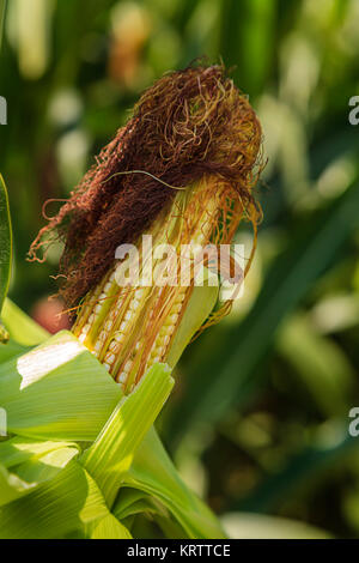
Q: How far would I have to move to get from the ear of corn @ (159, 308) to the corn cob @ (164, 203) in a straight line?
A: 47 millimeters
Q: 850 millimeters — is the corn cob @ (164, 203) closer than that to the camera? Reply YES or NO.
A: YES
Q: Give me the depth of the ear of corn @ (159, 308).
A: 415 millimeters
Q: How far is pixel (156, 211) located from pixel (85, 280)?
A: 48 millimeters
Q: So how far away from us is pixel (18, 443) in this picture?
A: 395 millimeters
